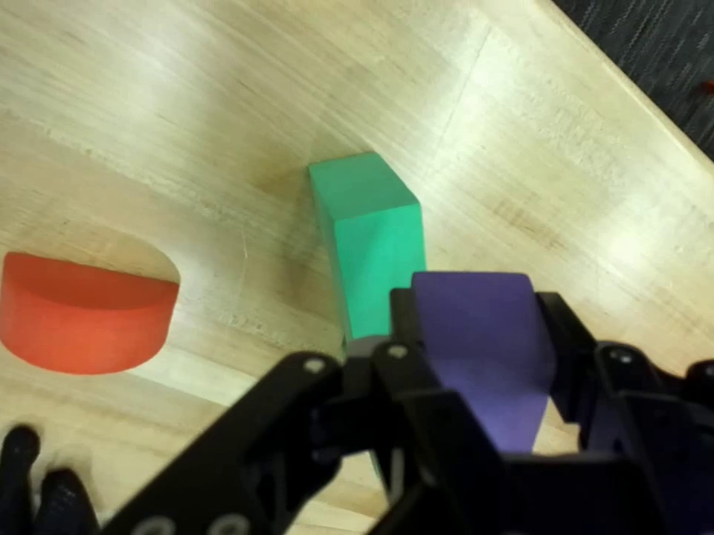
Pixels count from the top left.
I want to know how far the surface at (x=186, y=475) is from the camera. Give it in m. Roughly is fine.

0.09 m.

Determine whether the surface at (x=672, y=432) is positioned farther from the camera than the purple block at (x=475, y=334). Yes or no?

No.

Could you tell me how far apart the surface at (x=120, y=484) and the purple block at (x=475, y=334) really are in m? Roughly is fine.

0.30 m.

